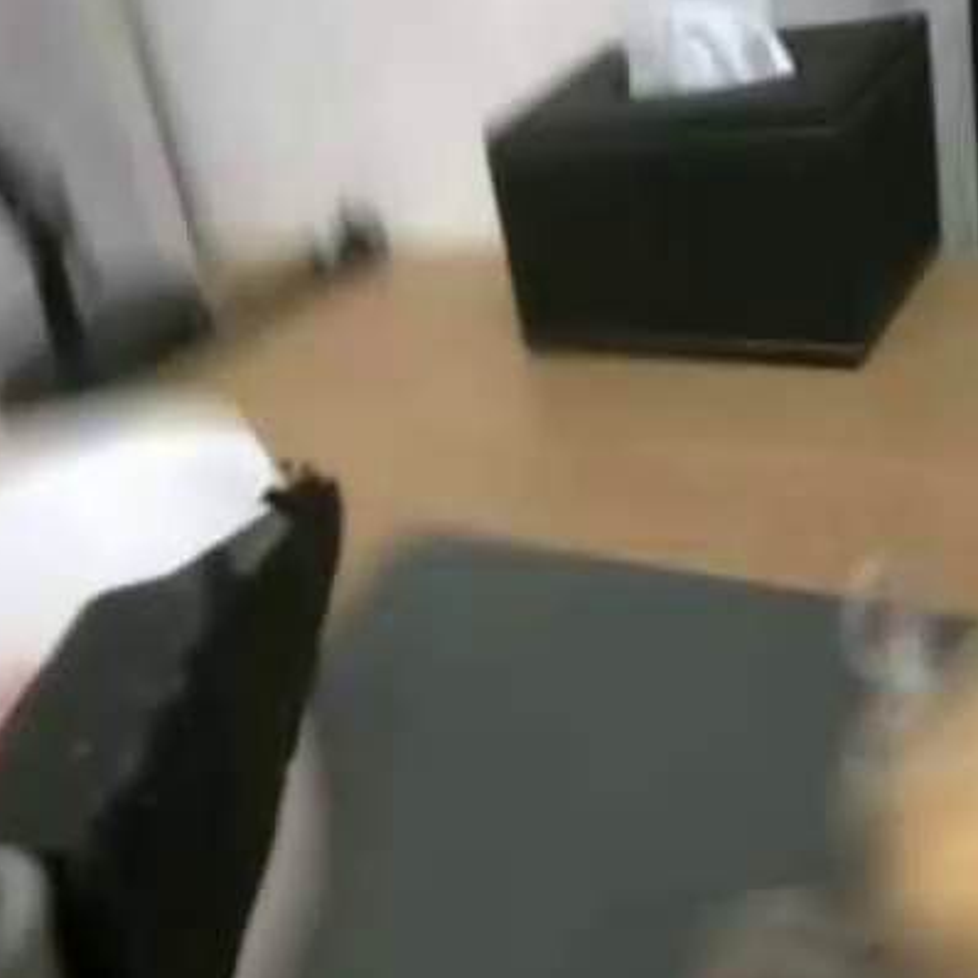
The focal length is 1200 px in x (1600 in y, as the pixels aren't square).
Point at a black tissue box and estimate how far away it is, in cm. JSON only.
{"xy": [755, 219], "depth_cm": 55.4}
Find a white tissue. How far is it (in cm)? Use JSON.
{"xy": [689, 47], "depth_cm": 60.1}
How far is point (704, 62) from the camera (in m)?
0.596
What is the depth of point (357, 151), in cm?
85.1
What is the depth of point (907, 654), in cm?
39.5
